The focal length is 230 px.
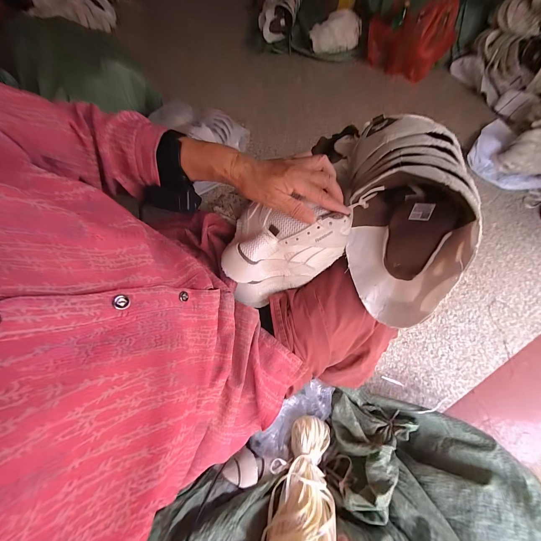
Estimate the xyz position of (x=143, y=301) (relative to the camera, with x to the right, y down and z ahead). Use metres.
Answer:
(-0.109, 0.027, 0.202)

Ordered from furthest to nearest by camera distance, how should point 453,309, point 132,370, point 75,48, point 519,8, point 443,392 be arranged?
point 519,8 → point 75,48 → point 453,309 → point 443,392 → point 132,370

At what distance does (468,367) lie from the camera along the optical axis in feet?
2.405

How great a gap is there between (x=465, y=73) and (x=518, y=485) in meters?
1.719

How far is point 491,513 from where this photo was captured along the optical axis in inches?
17.53

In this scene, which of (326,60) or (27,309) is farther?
(326,60)

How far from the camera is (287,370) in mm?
327

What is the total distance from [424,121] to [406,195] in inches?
3.75

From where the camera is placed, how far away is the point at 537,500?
45.7 centimetres

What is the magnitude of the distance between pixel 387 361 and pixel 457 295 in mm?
359

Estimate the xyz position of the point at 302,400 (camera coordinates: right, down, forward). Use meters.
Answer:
(0.087, 0.354, 0.636)

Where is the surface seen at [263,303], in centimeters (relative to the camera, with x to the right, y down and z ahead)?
(-1.2, 5.3, 37.8)

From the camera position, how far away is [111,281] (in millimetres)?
197

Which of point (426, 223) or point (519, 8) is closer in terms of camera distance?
point (426, 223)

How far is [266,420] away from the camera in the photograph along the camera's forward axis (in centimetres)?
31.0

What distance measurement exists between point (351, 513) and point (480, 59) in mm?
2009

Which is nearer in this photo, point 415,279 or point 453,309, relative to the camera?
point 415,279

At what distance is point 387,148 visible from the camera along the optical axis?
12.65 inches

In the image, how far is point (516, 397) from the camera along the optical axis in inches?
27.94

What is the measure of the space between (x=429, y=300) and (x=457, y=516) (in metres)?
0.502

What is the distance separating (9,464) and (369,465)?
60.2 centimetres

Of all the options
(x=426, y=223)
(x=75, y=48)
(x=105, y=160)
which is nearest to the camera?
(x=105, y=160)

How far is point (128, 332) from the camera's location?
7.50 inches
